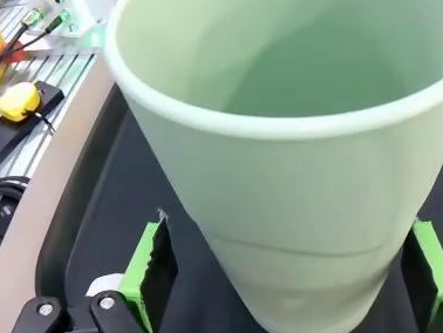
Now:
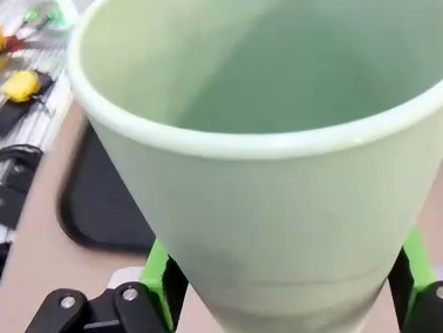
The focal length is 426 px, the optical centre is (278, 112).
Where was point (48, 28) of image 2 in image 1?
[55, 34]
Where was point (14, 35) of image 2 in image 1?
[15, 41]
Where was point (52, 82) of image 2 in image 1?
[63, 97]
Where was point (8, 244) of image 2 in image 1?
out of view
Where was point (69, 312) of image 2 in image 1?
on the gripper
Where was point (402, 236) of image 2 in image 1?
on the gripper
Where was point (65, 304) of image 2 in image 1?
on the gripper
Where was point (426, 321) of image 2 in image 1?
on the gripper
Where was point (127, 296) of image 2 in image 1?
on the gripper
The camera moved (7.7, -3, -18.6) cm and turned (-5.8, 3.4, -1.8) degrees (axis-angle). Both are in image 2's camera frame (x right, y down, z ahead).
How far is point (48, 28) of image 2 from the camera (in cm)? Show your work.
Match in image 1: (55, 34)
Lens distortion: too large to triangulate
Depth by eye ≈ 76.4 cm
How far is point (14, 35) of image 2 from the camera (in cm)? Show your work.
Match in image 1: (15, 41)
Lens distortion: too large to triangulate
Depth by eye ≈ 72.8 cm
